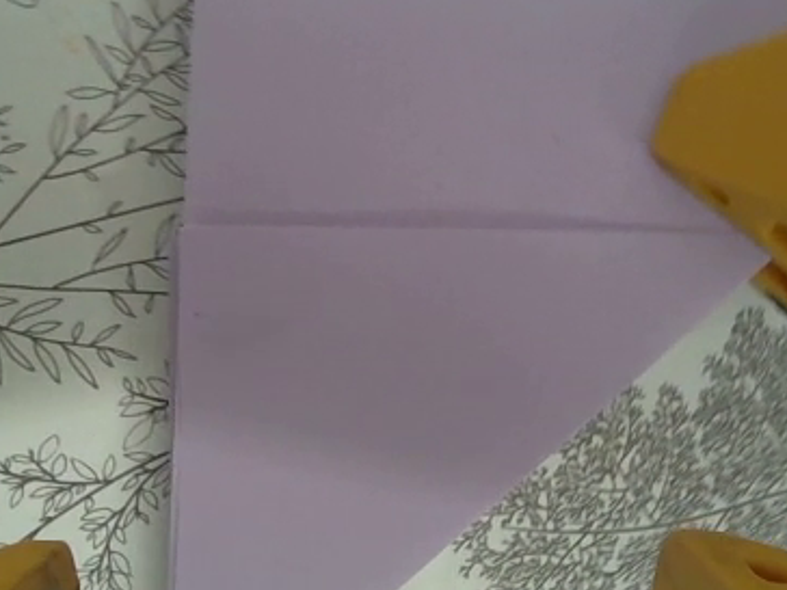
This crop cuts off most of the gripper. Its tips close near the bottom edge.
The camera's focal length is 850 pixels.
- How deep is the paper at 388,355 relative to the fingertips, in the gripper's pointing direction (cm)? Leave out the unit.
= 5.0
